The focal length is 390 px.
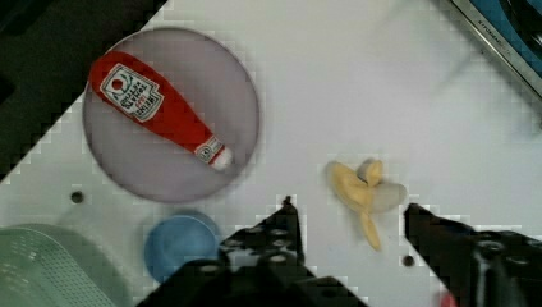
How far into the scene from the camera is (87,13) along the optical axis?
4.292ft

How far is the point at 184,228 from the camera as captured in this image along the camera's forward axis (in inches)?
22.73

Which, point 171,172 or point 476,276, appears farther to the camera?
point 171,172

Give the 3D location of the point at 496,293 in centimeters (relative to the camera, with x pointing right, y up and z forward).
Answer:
(6.3, -4.1, 11.4)

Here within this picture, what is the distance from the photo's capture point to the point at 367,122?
0.590m

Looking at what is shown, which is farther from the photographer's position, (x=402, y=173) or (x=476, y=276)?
(x=402, y=173)

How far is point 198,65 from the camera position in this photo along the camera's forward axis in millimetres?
580

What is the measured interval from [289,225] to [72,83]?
1.388 metres

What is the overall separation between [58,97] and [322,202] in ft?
3.644

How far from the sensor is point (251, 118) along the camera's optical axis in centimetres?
58.7

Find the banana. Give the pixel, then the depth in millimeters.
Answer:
(364, 188), 581 millimeters

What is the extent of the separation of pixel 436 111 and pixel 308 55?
0.210 m

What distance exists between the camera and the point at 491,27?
0.589 m

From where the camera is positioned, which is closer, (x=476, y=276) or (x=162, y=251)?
(x=476, y=276)

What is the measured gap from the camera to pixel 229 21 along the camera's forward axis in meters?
0.594

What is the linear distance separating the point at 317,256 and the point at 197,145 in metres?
0.242

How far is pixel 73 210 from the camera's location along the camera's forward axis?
592 mm

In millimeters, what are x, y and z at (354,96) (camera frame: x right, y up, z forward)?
(116, 80, 591)
